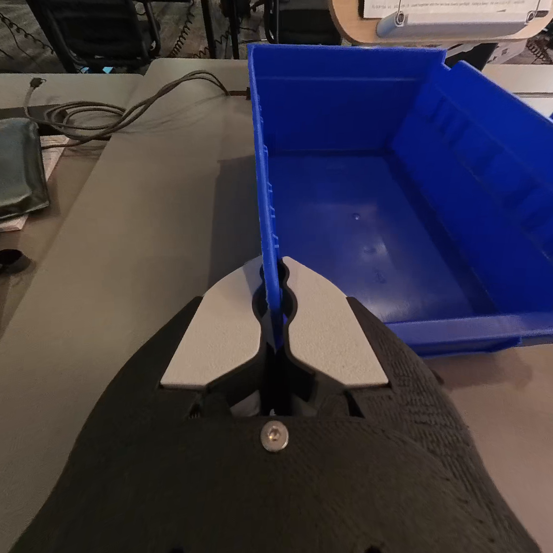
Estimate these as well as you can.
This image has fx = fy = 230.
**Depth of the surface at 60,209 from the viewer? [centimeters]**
approx. 28.8 centimeters

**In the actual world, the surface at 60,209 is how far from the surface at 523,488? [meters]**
approx. 0.485 meters

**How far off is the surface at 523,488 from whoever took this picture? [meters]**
approx. 0.135 meters

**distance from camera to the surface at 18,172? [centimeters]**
approx. 28.9 centimeters

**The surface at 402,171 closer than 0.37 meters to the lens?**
yep

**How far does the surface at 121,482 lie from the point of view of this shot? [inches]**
approx. 1.7 inches

